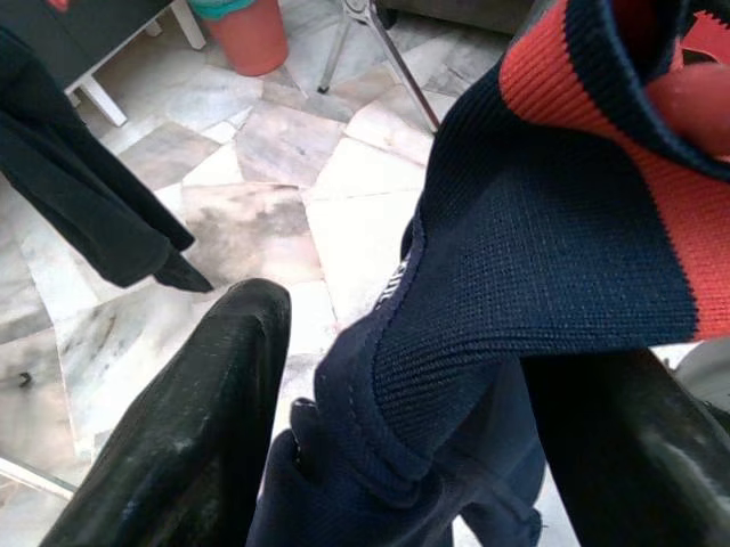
Measured in 3D, the distance from the surface at (253,345) to the surface at (126,303) is 1120 mm.
The z-distance from the camera to the surface at (253,345) is 73 mm.
Given the surface at (414,396) and the surface at (94,320), the farther one from the lens is the surface at (94,320).
In this image, the depth of the surface at (47,178) is roughly 548 mm.
In camera coordinates, the surface at (107,323) has a depth of 1035 mm.
The camera depth at the surface at (316,196) is 1100 mm.
